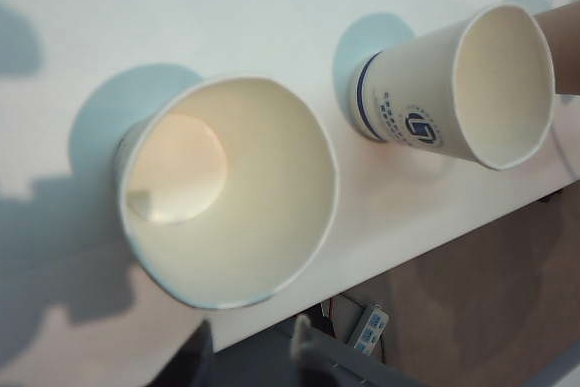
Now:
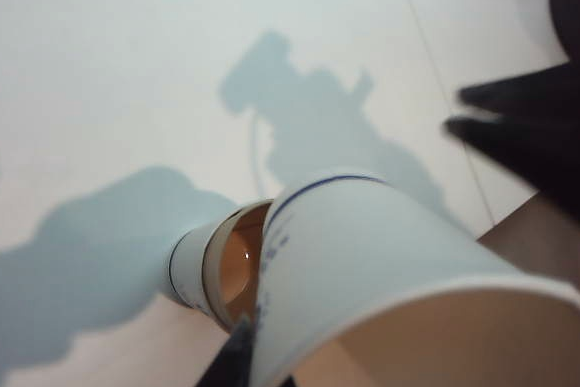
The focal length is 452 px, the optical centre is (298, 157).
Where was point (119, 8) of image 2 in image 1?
out of view
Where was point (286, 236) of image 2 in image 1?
moved
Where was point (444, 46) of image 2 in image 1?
out of view
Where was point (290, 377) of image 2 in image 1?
on the gripper
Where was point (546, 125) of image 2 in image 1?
out of view
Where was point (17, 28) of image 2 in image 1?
out of view
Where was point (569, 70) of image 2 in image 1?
out of view
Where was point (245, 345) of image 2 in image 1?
on the gripper
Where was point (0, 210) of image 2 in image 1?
out of view
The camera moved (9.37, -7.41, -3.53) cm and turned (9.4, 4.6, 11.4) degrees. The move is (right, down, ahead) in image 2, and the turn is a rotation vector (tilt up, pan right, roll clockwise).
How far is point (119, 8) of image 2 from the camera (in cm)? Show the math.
Same point in image 1: out of view, so can't triangulate
Depth by eye ≈ 32.2 cm
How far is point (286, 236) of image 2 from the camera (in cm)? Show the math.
Same point in image 1: it moved, so can't triangulate
Depth by eye ≈ 11.3 cm
